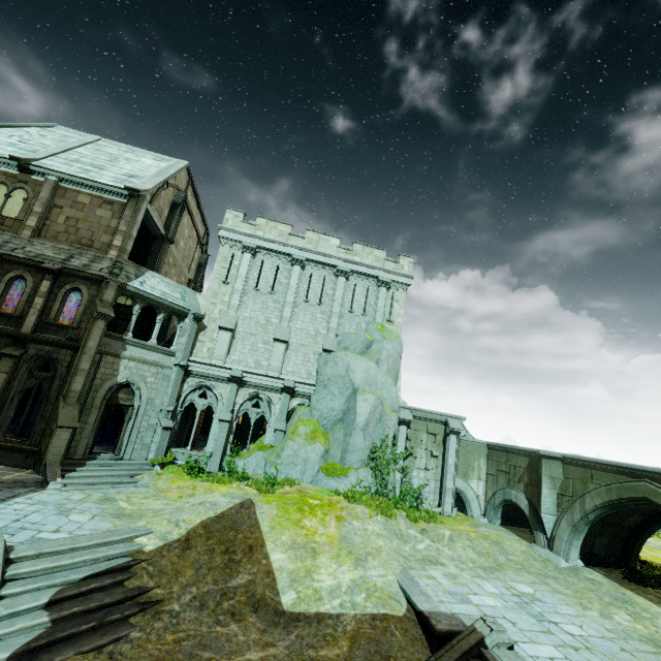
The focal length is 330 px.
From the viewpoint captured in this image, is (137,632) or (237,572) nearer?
(137,632)

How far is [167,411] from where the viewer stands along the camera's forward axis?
60.8 ft

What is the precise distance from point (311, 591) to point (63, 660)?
593 centimetres

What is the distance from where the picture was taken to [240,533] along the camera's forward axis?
38.2ft

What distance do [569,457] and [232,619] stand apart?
1636 cm

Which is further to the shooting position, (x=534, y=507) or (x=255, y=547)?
(x=534, y=507)

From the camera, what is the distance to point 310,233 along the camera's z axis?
2350cm

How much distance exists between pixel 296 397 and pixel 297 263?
896 cm

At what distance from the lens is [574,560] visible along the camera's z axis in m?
15.5

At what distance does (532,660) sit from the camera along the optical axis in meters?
7.83

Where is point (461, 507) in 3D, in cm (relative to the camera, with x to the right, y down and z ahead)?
(887, 1203, 2244)

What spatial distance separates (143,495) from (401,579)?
11125mm

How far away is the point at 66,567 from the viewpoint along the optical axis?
334 inches

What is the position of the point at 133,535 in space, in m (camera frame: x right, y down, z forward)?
(-6.14, 6.40, 10.31)

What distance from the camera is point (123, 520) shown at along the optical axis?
1146cm

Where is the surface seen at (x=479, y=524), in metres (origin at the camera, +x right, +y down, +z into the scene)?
(8.97, 11.64, 19.86)

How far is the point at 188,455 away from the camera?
1716 centimetres

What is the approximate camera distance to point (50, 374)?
599 inches

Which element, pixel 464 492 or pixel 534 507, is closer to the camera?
pixel 534 507

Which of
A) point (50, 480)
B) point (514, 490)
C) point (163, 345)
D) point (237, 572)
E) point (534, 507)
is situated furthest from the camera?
point (163, 345)

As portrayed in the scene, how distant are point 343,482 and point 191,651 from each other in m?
10.5

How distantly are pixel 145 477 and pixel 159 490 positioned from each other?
1569mm

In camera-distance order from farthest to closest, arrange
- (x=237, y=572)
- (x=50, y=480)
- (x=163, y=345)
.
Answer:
(x=163, y=345)
(x=50, y=480)
(x=237, y=572)
